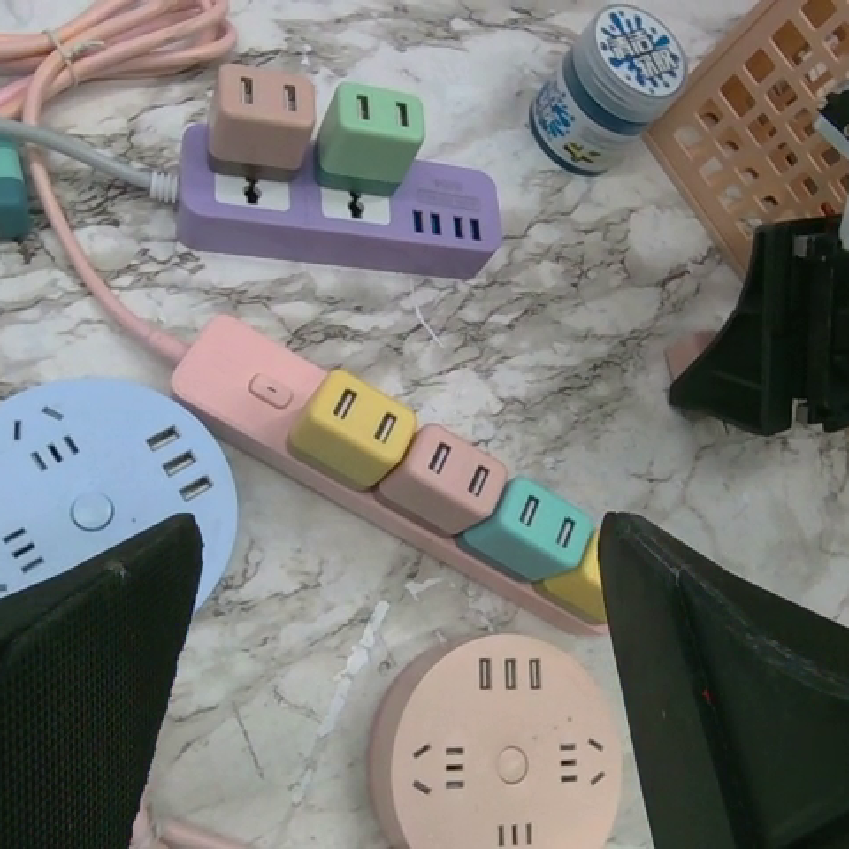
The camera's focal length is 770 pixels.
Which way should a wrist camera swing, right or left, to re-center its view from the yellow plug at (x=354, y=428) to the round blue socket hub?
Left
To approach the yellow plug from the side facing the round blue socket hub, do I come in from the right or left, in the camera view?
Left
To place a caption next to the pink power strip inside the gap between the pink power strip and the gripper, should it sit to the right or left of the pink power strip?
Right
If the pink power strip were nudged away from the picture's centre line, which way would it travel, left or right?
Left
